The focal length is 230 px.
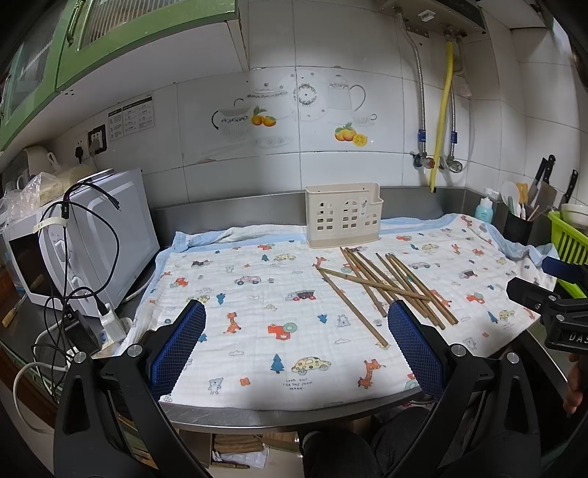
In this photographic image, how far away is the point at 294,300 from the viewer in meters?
0.387

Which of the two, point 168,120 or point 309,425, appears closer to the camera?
point 309,425

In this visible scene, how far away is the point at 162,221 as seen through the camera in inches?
22.85

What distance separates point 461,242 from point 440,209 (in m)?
0.213

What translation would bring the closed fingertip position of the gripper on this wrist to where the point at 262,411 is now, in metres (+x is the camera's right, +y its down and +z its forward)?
(-0.040, 0.169, 0.075)

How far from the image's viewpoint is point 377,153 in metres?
0.610

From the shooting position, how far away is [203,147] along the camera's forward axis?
0.540 m

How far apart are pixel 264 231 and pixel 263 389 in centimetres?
43.0

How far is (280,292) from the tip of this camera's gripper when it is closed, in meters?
0.287

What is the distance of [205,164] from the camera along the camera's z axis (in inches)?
22.06

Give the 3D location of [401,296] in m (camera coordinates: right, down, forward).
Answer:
(0.191, 0.107, 0.373)

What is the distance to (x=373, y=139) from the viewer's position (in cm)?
58.9

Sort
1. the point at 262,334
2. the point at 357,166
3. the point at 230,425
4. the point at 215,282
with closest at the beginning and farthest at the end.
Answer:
the point at 230,425 < the point at 262,334 < the point at 215,282 < the point at 357,166

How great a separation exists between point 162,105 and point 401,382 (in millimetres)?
784

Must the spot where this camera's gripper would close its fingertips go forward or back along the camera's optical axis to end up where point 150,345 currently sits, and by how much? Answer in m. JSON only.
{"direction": "back", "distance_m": 0.063}

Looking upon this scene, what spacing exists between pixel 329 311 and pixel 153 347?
321mm

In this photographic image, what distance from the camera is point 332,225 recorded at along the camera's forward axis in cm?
53.0

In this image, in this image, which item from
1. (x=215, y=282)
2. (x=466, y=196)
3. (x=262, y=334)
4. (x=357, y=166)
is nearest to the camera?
(x=262, y=334)

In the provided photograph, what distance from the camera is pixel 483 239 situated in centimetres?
53.0

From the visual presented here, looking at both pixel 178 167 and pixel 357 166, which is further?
pixel 357 166

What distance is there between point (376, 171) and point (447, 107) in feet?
1.162

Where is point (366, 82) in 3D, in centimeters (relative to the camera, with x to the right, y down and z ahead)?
(20.0, -44.2, 51.3)

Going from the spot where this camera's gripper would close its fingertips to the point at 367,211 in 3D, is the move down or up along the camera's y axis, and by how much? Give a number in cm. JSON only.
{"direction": "up", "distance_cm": 9.8}

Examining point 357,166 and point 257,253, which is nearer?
point 257,253

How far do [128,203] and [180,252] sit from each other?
20.1 cm

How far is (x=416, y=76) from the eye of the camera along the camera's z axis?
50.6 centimetres

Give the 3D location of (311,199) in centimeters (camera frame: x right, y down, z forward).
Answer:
(3.3, -8.5, 49.8)
